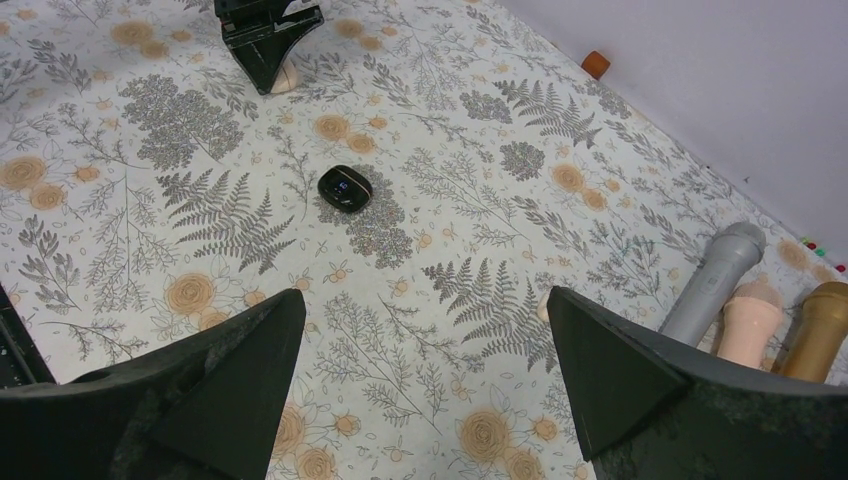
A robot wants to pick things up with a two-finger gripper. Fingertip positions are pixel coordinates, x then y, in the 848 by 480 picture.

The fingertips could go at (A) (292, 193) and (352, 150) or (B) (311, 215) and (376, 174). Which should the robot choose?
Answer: B

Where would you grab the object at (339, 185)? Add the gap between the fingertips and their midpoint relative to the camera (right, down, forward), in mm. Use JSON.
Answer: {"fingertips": [[320, 214], [367, 174]], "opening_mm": 71, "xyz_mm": [-88, -54, 457]}

